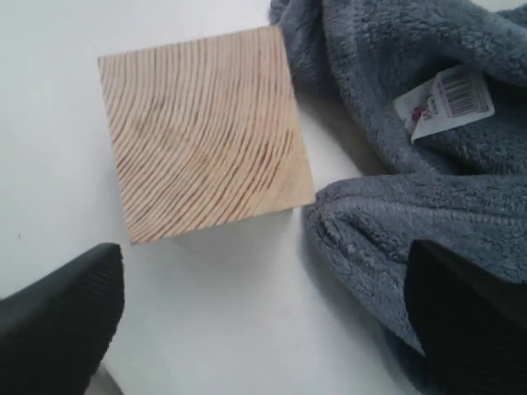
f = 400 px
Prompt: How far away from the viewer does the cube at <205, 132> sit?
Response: It's about 6.7 inches away.

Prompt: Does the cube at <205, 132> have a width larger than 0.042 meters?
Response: Yes.

